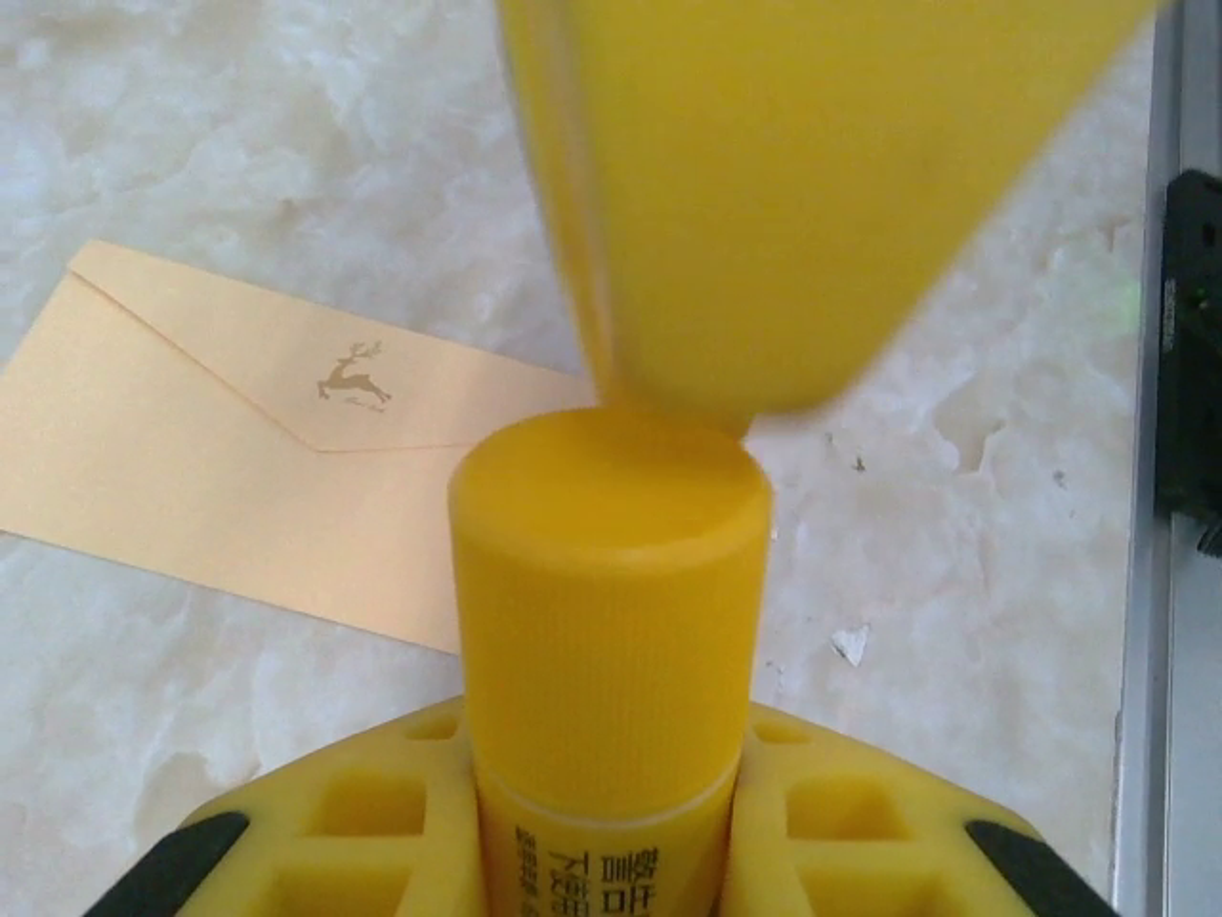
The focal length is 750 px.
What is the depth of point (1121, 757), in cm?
25.8
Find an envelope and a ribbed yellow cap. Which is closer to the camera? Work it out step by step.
Envelope: pixel (214, 430), depth: about 25.4 cm
Ribbed yellow cap: pixel (613, 530), depth: about 5.0 cm
Compare the depths: 5.0 < 25.4
Closer to the camera: ribbed yellow cap
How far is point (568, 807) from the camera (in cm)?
5.9
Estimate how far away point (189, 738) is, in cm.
21.7
